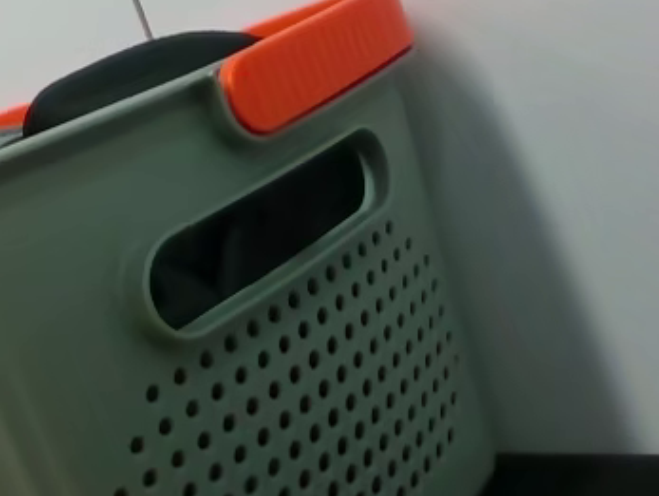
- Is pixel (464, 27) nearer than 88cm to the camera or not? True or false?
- True
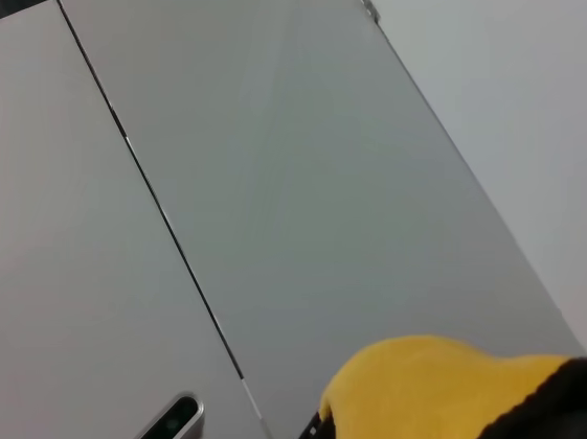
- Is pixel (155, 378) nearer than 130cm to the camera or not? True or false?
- True
